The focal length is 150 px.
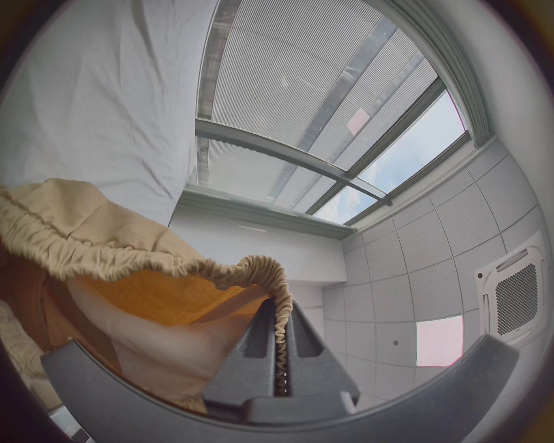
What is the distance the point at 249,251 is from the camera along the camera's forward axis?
2.005 metres

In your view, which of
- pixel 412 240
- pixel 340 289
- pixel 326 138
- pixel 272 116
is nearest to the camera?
pixel 272 116

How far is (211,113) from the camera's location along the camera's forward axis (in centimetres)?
103.5

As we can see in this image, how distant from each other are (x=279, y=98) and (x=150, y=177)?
3.443 feet

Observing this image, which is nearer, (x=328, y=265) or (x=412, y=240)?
(x=412, y=240)

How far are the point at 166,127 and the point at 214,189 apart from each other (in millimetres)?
1114

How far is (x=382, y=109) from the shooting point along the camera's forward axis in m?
0.920

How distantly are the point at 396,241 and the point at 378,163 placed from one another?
1095 millimetres

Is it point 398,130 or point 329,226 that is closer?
point 398,130

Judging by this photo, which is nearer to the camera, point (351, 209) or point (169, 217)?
point (169, 217)

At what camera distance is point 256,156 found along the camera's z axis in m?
1.350

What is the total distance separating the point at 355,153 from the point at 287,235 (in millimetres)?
1492

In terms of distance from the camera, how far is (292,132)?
1.225 meters

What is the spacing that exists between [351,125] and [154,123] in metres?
1.438

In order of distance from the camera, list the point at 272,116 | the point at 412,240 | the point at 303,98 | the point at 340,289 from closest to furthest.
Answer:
1. the point at 303,98
2. the point at 272,116
3. the point at 412,240
4. the point at 340,289

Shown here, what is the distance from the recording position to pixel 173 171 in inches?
34.00

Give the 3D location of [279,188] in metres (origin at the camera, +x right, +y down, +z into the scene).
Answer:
(0.036, -0.392, 1.751)

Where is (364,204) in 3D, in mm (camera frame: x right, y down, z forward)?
(1373, -265, 2132)

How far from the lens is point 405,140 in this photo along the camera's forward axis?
111.8 cm

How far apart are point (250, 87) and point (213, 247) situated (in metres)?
1.762

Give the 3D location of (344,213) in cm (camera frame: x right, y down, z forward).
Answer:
(112.3, -13.2, 233.7)

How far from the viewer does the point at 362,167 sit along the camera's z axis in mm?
1468

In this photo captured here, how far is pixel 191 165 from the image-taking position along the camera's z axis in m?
1.204
